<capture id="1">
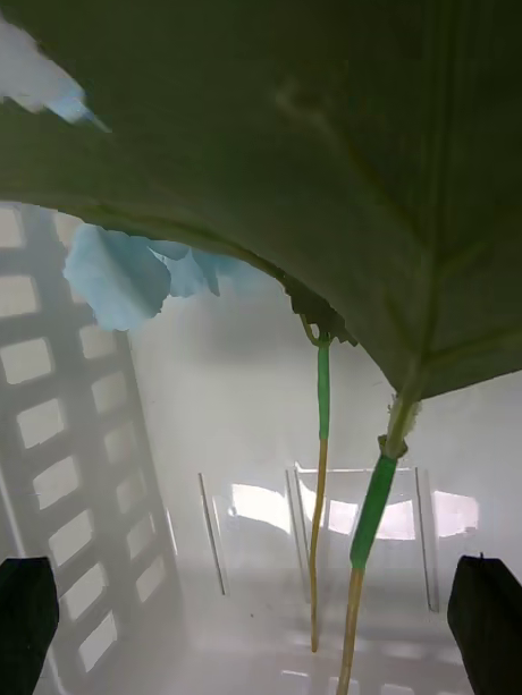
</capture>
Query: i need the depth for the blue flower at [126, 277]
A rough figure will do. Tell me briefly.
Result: It's roughly 147 millimeters from the lens.
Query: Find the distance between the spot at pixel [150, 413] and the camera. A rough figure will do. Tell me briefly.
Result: It's 228 millimeters away.
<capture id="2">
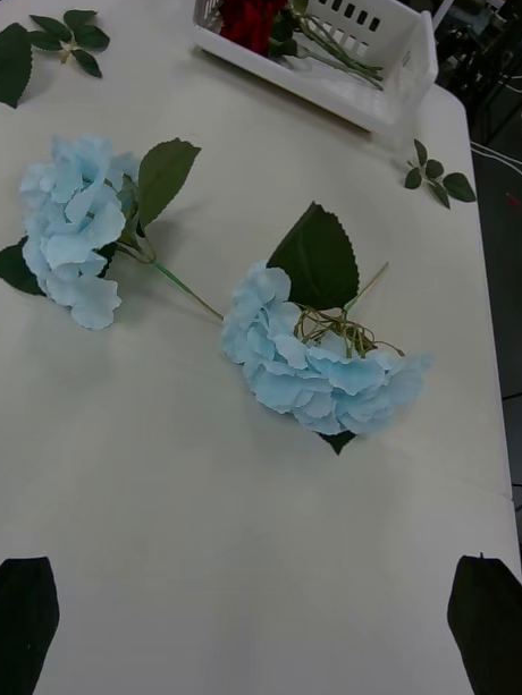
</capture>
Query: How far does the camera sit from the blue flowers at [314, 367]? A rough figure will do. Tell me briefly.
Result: About 338 millimeters from the camera.
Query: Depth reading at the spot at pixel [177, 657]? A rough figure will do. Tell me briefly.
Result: It's roughly 269 millimeters from the lens.
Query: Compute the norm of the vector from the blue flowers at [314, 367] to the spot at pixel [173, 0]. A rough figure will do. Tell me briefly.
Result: I get 710 millimeters.
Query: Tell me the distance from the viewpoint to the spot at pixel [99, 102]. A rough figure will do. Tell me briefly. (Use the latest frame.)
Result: Looks like 516 millimeters.
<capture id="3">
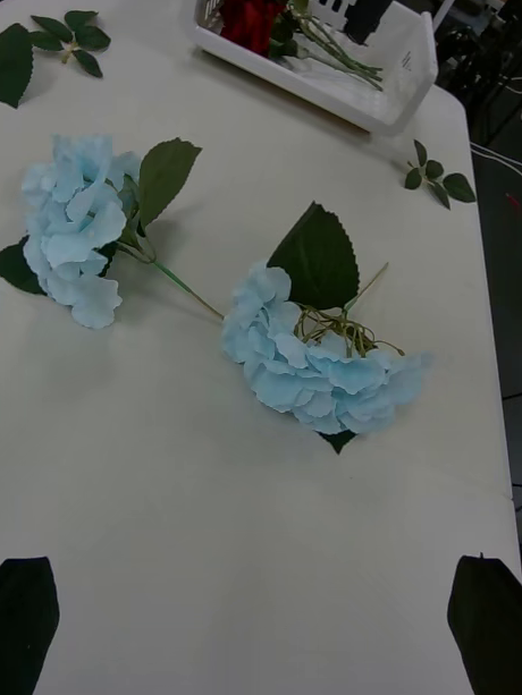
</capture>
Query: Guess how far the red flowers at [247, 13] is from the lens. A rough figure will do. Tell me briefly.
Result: Somewhere near 624 millimeters.
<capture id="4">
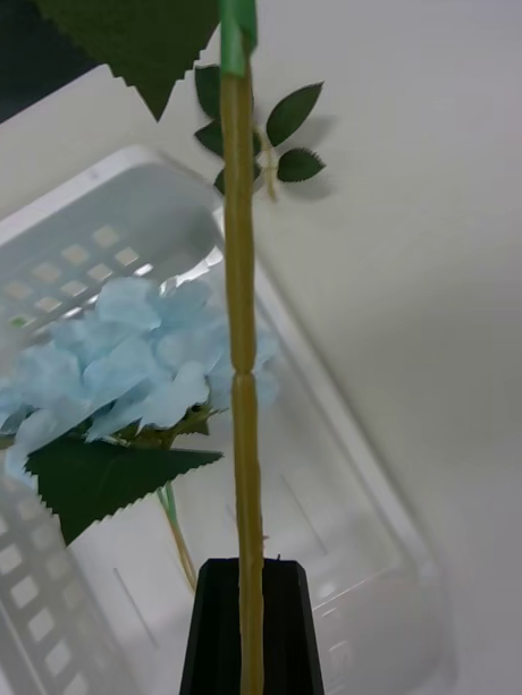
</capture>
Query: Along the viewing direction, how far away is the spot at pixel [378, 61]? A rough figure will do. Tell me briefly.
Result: About 389 millimeters from the camera.
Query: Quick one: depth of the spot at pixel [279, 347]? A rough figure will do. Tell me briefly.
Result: Close to 358 millimeters.
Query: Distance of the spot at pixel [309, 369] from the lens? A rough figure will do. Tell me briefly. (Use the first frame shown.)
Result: Depth: 202 millimeters.
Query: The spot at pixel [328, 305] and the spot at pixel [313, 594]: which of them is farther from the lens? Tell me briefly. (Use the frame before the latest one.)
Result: The spot at pixel [328, 305] is the farther one.
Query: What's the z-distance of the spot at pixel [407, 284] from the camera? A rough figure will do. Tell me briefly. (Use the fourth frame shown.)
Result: 374 millimeters, roughly.
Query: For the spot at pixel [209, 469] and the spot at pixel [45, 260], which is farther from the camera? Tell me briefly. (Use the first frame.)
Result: The spot at pixel [209, 469] is more distant.
